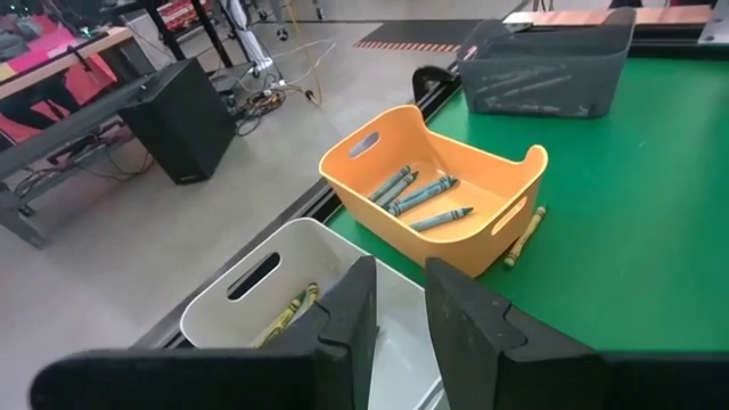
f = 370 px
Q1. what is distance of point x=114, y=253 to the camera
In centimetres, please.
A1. About 209.7 centimetres.

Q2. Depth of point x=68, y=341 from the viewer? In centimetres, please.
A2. About 169.2 centimetres.

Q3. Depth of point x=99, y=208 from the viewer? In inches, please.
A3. About 99.3 inches.

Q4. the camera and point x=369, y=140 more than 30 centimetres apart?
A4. Yes.

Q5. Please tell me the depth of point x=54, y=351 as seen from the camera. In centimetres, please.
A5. About 166.8 centimetres.

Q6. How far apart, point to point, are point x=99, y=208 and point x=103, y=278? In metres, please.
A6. About 0.800 metres.

